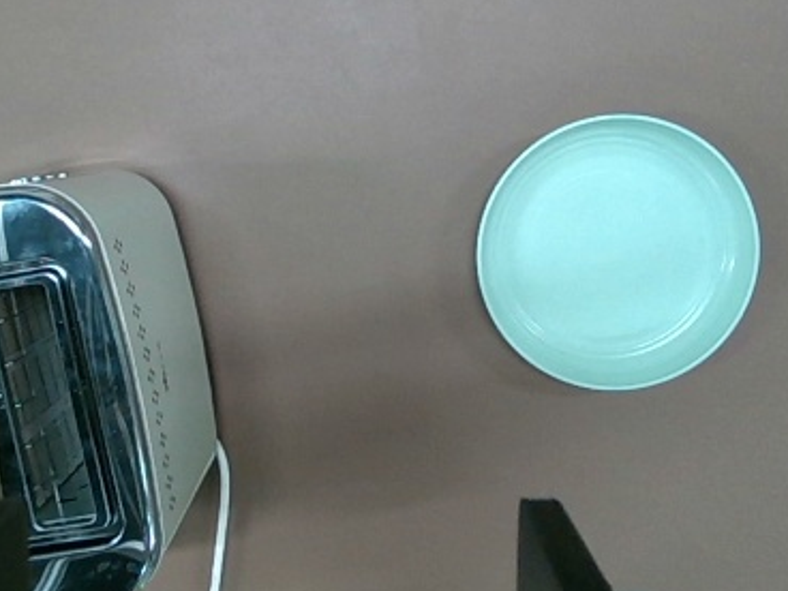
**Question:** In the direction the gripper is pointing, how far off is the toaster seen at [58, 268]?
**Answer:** About 28.6 centimetres.

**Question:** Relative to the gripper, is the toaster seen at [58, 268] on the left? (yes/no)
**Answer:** Yes.

